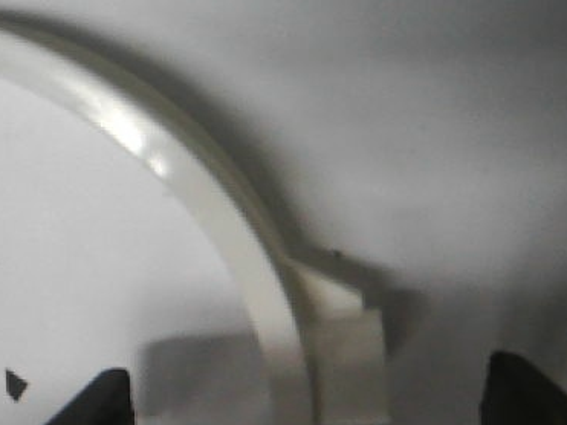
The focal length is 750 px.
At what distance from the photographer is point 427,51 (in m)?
0.120

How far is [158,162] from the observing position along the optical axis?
10.4 centimetres

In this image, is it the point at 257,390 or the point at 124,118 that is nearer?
the point at 124,118

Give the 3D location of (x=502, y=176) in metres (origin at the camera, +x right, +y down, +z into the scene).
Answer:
(0.036, -0.006, 0.124)

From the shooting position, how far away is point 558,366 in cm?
12.9

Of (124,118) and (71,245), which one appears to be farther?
(71,245)

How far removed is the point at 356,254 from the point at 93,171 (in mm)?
46

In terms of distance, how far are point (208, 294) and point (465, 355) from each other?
4.5 centimetres

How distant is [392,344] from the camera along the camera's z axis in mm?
130

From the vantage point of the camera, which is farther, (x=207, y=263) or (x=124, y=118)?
(x=207, y=263)

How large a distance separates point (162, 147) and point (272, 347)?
33 mm

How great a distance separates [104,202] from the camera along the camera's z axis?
12.6cm

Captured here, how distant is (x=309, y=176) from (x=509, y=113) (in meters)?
0.034

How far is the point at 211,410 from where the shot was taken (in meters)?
0.132

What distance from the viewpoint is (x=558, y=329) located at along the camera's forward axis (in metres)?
0.128

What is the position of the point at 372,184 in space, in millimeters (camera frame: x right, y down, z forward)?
(15, -5, 124)

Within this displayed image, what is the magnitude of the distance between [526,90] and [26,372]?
96 mm

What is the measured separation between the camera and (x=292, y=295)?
0.370 ft

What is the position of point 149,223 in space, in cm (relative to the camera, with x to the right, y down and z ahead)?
(-2.2, 0.2, 12.6)

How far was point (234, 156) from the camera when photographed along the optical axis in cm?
12.4
